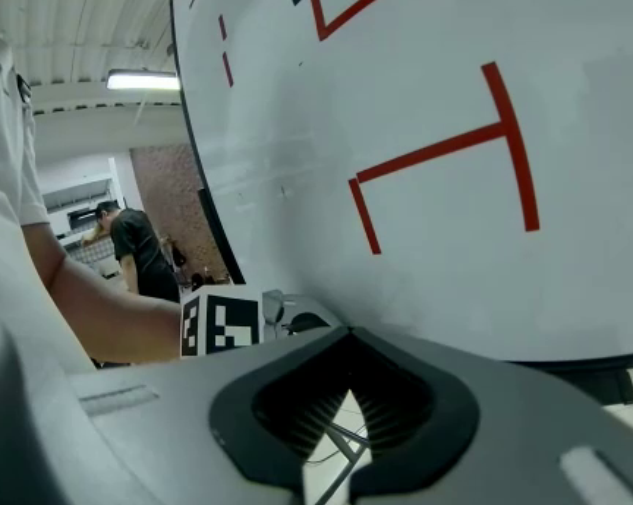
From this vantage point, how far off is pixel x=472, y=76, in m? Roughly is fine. Around 0.10 m.
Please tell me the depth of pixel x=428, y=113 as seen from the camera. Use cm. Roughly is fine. 13 cm from the camera.
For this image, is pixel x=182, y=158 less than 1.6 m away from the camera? no
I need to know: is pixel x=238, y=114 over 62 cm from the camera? no
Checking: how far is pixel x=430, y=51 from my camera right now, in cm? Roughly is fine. Roughly 11 cm.
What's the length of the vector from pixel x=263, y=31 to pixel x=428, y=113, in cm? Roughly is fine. I get 24 cm.
